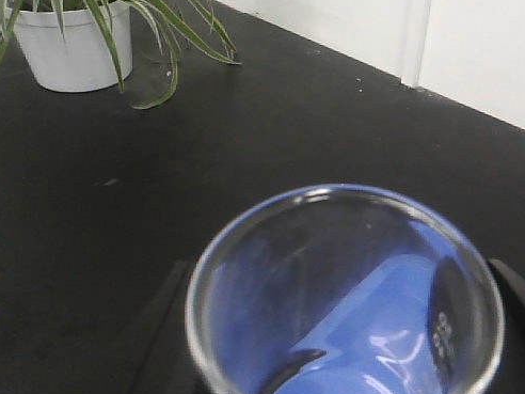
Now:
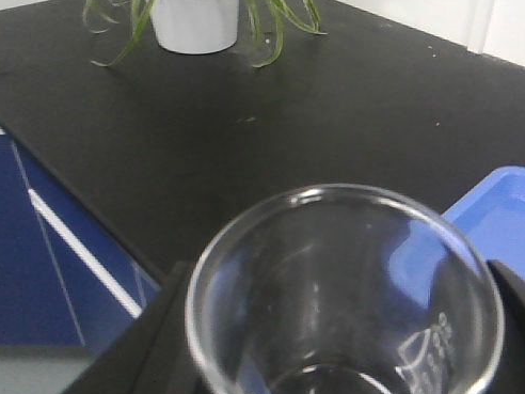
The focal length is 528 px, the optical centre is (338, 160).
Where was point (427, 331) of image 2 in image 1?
moved
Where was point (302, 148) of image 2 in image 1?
[167, 220]
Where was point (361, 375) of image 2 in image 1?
moved
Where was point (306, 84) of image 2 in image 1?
[200, 130]
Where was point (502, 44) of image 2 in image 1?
[437, 77]
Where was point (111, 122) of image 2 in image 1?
out of view
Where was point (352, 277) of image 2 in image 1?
moved
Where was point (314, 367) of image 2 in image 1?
moved
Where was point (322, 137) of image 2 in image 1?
[198, 202]
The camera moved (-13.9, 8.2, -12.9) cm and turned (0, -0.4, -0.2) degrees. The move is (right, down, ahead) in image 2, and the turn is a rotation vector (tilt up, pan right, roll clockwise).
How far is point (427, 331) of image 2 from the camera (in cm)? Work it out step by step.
Same point in image 1: it moved, so can't triangulate
Depth ≈ 11.4 cm
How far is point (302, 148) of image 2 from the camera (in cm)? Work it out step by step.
Same point in image 1: (167, 220)
Lens distortion: small
Without the rotation = (167, 220) rotated by (0, 0.4, 0.2) degrees = (171, 219)
Shift in x = 171 − 302 = -131 px
Pixels from centre = 171 − 338 = -167 px
Depth = (focal length × move right − pixels from centre × move ahead) ÷ shift = (528 × (-13.9) − (-167) × (-12.9)) ÷ (-131) = (-7339.2 − 2154.3) ÷ (-131) = -9493.5 ÷ (-131) = 72.5 cm
